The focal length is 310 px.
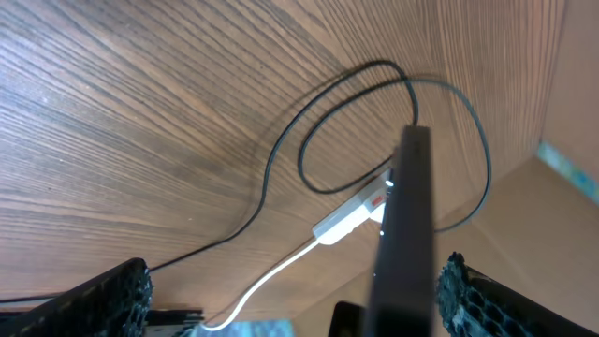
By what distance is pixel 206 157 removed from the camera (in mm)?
318

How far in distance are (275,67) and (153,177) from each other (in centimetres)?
16.5

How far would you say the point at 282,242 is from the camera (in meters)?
0.53

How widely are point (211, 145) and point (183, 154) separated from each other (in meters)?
0.03

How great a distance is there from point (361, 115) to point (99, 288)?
33.6 centimetres

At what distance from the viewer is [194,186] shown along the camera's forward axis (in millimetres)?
342

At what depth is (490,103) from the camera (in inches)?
18.88

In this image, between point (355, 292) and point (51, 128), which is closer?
point (51, 128)

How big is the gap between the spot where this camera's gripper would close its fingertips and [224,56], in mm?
207

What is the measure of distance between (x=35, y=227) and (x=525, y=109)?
731 millimetres

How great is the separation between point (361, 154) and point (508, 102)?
28.3 centimetres

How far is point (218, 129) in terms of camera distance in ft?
0.98

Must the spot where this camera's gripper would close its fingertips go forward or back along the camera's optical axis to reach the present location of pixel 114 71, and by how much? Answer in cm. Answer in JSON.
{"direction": "forward", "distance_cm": 12.7}

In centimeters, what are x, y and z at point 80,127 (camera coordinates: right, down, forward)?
(-17.7, -3.3, 24.2)

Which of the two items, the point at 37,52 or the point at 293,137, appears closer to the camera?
the point at 37,52

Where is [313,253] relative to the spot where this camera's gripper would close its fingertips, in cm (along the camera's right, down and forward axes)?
(2.6, 13.7, 52.2)

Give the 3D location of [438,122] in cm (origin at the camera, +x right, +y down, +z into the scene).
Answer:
(20.7, -7.0, 45.5)

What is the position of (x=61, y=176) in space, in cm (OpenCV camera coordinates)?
(-21.1, 0.7, 26.5)

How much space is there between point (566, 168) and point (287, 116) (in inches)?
27.80

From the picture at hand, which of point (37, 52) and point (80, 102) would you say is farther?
point (80, 102)

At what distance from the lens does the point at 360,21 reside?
27.5 centimetres

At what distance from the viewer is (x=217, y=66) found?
0.25m

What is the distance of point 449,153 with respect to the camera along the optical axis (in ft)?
1.80

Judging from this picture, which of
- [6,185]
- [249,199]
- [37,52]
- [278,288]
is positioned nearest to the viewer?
[37,52]

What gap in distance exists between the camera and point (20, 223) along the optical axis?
11.15 inches

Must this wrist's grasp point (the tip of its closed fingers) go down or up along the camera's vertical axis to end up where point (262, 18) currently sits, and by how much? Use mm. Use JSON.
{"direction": "up", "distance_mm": 152}

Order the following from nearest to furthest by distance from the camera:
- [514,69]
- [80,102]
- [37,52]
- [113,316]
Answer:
[113,316] < [37,52] < [80,102] < [514,69]
